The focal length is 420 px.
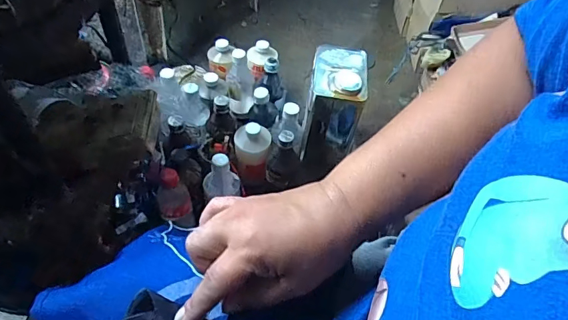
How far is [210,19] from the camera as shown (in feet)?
4.033

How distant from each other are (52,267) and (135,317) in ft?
1.463

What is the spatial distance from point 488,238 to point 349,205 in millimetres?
132

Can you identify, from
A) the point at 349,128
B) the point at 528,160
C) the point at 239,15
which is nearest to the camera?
the point at 528,160

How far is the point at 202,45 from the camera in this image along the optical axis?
1.238 m

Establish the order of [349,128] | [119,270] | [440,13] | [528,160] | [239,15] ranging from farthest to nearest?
[239,15], [440,13], [349,128], [119,270], [528,160]

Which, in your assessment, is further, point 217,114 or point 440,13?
point 440,13

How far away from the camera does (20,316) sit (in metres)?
0.712

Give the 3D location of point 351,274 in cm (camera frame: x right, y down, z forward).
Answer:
(5.4, 9.2, 33.9)

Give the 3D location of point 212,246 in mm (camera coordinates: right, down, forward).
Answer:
(-49, 59, 287)

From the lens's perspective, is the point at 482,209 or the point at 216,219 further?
the point at 216,219

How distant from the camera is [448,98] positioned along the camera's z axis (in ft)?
0.972

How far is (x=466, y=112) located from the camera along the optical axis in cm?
28.5

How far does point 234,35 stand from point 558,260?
1.209 m

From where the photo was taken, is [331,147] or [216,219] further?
[331,147]

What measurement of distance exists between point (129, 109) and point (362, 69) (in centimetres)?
45.4

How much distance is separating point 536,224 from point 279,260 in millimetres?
161

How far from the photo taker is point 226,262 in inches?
10.94

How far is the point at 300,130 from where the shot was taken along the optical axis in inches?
33.97

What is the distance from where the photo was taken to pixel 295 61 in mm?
1237

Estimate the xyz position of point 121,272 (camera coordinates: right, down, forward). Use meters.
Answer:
(-0.143, 0.098, 0.367)

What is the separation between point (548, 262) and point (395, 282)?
99 millimetres

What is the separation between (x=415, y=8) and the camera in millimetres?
1176
